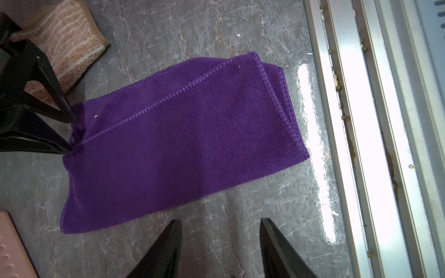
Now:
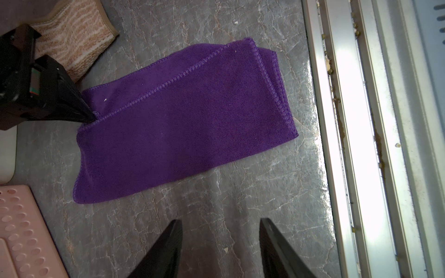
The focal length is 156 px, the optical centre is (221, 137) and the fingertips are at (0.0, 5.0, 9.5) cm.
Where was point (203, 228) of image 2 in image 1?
[209, 257]
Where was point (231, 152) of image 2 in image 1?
[238, 176]
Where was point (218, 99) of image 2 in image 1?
[222, 117]
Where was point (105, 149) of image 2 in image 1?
[96, 170]
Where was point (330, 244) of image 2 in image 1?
[346, 272]
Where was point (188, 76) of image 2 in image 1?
[188, 91]
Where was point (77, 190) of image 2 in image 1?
[65, 218]
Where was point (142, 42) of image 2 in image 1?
[136, 53]
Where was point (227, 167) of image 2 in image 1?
[233, 190]
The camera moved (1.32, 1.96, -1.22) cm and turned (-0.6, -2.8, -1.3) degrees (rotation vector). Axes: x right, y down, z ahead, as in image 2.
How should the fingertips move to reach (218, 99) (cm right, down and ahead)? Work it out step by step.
In image 1: (222, 117)
Lens distortion: small, but non-square pixels can throw off triangulation
Depth by eye ≈ 19.0 cm
Right of the camera ≈ -0.3 cm
Down from the camera ≈ -4.3 cm
From the fingertips = (right, down, depth) - fingertips = (-0.3, -4.3, 19.0) - (0.0, 5.0, 9.5) = (-0.3, -9.3, 9.5) cm
If I closed now, would that point be between the fingertips? no
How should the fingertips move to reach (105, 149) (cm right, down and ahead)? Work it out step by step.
In image 1: (96, 170)
Lens distortion: small
Corrected for the turn = (96, 170) rotated by (0.6, 2.8, 1.3) degrees = (108, 164)
Disparity in y = 164 - 149 = 15 px
Pixels from centre = 164 - 137 = 27 px
Depth = (focal length * move down - pixels from centre * move ahead) / disparity = (156 * 1.96 - 27 * (-1.22)) / 15 = (305.76 - (-32.94)) / 15 = 338.7 / 15 = 22.6 cm
Right of the camera ≈ -16.8 cm
Down from the camera ≈ 1.5 cm
From the fingertips = (right, down, depth) - fingertips = (-16.8, 1.5, 22.6) - (0.0, 5.0, 9.5) = (-16.8, -3.5, 13.1) cm
If I closed now, would that point be between the fingertips? no
